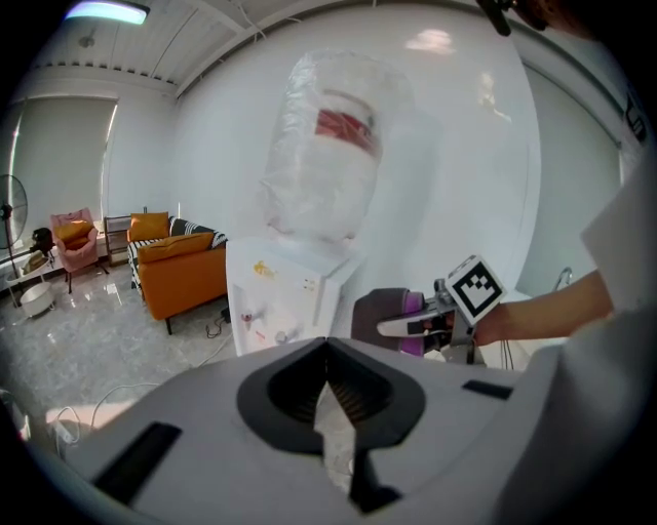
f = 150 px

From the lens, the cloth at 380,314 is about 0.249 metres away.
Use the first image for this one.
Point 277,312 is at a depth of 0.358 metres.
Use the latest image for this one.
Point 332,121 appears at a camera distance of 0.216 metres.
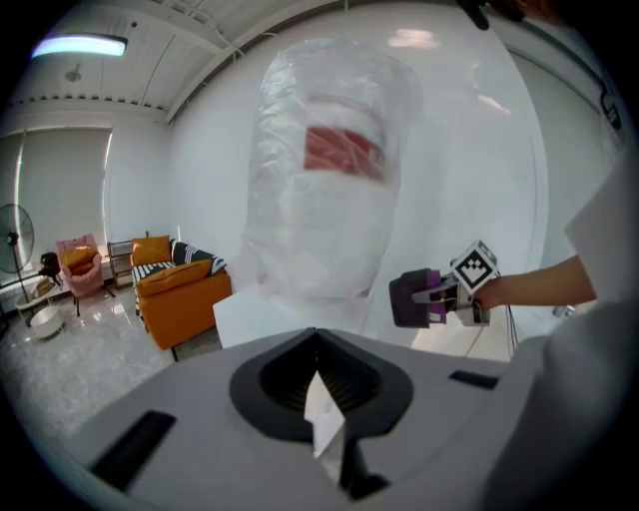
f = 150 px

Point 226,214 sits 1.035 metres from the camera.
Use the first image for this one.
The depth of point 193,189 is 1.309 metres.
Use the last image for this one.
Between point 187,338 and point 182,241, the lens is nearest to point 187,338.
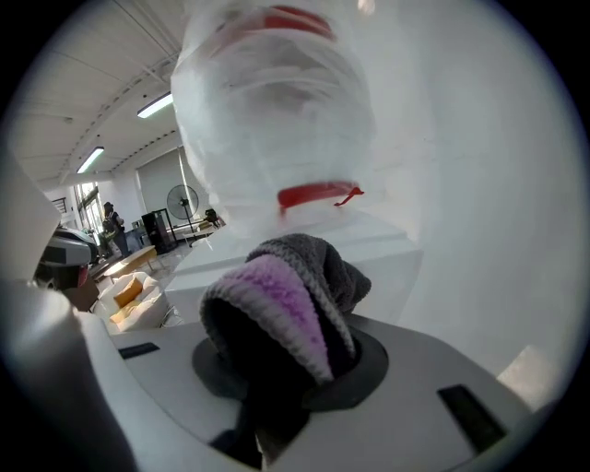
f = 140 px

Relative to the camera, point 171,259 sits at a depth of 2.330 metres.
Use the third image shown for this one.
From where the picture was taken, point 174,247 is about 2.934 metres away.
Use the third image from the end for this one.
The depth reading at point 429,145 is 0.509 metres.
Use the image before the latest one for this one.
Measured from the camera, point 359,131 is 0.147 metres away.
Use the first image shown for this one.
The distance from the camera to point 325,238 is 0.340 metres.
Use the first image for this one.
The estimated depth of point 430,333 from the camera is 0.195 metres.
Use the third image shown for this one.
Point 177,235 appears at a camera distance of 3.241 metres.
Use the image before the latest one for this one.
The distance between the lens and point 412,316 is 0.319 metres.
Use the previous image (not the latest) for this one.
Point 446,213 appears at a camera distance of 0.458 metres.
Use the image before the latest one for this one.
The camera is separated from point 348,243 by 0.191 metres.
